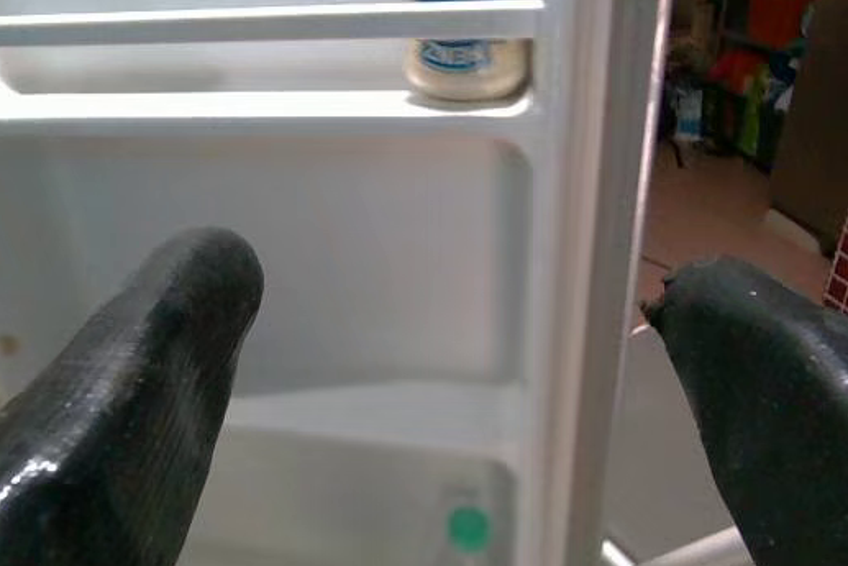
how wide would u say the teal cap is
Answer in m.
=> 0.028
